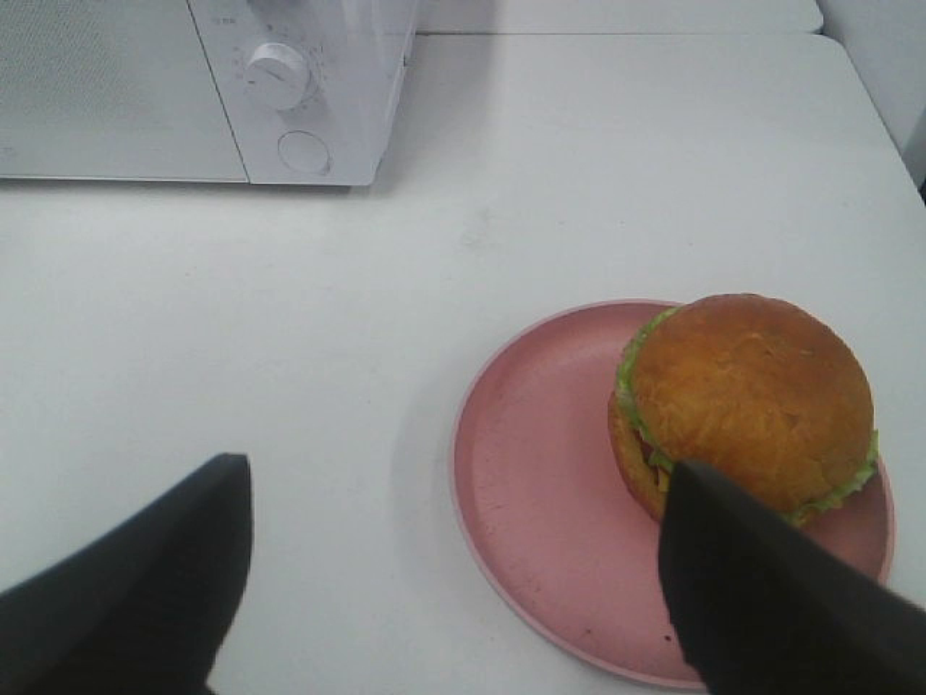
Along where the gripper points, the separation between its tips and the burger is 16.5 centimeters.
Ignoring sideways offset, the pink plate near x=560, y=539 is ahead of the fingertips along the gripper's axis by 19.6 centimeters.
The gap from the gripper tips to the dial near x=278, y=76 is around 37.9 centimeters.
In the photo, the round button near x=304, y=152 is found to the left of the gripper.
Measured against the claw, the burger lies right.
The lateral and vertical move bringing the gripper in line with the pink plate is 5.2 centimeters to the right and 15.8 centimeters down.
